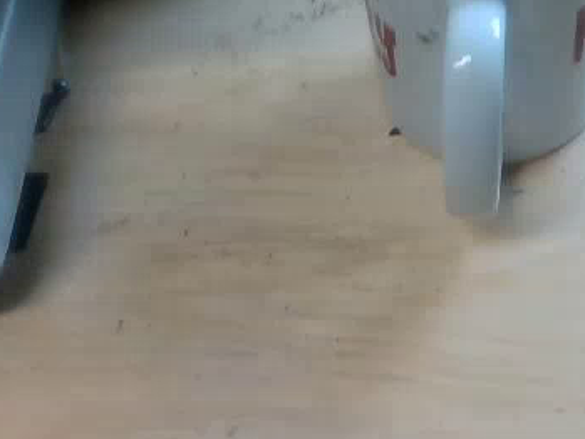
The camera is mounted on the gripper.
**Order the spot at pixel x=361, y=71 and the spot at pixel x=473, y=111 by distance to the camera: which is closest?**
The spot at pixel x=473, y=111.

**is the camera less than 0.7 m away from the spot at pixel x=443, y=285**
Yes.

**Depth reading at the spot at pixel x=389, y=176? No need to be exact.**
Approximately 0.36 m.

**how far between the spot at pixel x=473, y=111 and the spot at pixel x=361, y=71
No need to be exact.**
Approximately 0.12 m.

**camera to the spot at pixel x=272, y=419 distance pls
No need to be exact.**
Approximately 0.31 m.

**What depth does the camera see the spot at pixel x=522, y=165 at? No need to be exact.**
Approximately 0.35 m.

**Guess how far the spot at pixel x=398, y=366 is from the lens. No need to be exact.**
Approximately 0.31 m.

